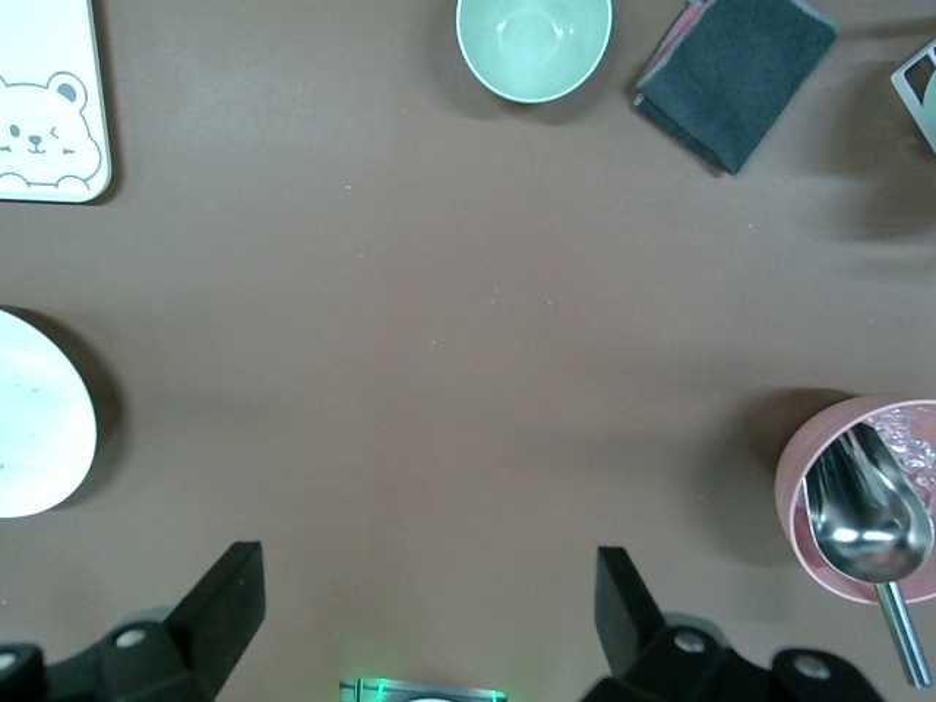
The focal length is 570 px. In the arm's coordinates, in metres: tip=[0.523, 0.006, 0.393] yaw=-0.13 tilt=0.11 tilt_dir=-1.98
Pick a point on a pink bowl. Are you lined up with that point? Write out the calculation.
Pink bowl: at (813, 438)
Spot straight below the gripper: (468, 325)
Error right in the image ≈ 0.301 m
Error up in the image ≈ -0.091 m
Image right, in the arm's axes = (cos(yaw), sin(yaw)) = (cos(-0.13), sin(-0.13)) = (0.992, -0.130)
Image up, in the arm's axes = (-sin(yaw), cos(yaw)) = (0.130, 0.992)
Move = error right × image right + error up × image up = 0.301 × (0.992, -0.130) + (-0.091) × (0.130, 0.992) = (0.287, -0.129) m
Target = tip + move = (0.523, 0.006) + (0.287, -0.129) = (0.810, -0.123) m
Length of the move = √(0.287² + (-0.129)²) = 0.315 m
Lined up (within 0.02 m)? 0.315 ≥ 0.02, so no
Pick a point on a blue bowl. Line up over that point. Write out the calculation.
Blue bowl: at (531, 50)
Spot straight below the gripper: (468, 325)
Error right in the image ≈ 0.057 m
Error up in the image ≈ 0.236 m
Image right, in the arm's axes = (cos(yaw), sin(yaw)) = (cos(-0.13), sin(-0.13)) = (0.992, -0.130)
Image up, in the arm's axes = (-sin(yaw), cos(yaw)) = (0.130, 0.992)
Move = error right × image right + error up × image up = 0.057 × (0.992, -0.130) + 0.236 × (0.130, 0.992) = (0.087, 0.227) m
Target = tip + move = (0.523, 0.006) + (0.087, 0.227) = (0.610, 0.233) m
Length of the move = √(0.087² + 0.227²) = 0.243 m
Lined up before the move (within 0.02 m)? 0.243 ≥ 0.02, so no
